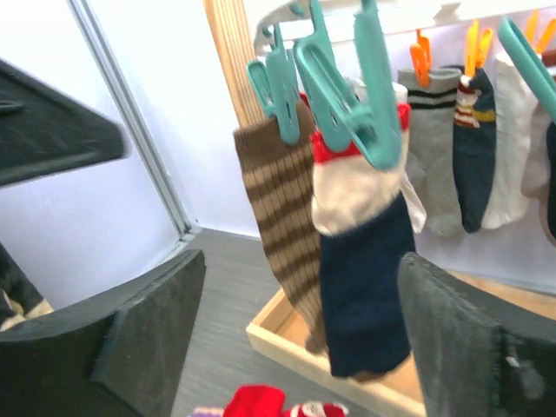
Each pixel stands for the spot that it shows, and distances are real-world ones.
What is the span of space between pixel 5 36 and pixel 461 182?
0.750 m

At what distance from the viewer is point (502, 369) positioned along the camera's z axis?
68mm

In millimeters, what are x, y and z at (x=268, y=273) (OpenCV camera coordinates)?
(-18, 128, 748)

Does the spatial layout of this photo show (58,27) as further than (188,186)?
No

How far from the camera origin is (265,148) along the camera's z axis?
244 millimetres

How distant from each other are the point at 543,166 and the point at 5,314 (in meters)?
0.703

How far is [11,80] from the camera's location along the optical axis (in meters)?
0.129

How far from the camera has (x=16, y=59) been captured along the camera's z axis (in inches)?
25.91

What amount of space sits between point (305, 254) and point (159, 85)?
63.6cm

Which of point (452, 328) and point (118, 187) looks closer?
point (452, 328)

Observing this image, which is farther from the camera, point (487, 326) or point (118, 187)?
point (118, 187)

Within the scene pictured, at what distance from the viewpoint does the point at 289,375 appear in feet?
1.797

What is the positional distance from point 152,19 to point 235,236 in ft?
1.524

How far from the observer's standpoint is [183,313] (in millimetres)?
130

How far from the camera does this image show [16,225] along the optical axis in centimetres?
68.5

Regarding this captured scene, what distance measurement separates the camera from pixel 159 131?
2.799ft

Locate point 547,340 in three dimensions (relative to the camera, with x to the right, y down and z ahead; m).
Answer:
(0.044, 0.022, 0.058)

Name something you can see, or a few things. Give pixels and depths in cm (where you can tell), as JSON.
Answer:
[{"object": "brown-striped sock", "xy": [281, 208], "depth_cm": 25.5}, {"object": "navy sock", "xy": [360, 295]}]
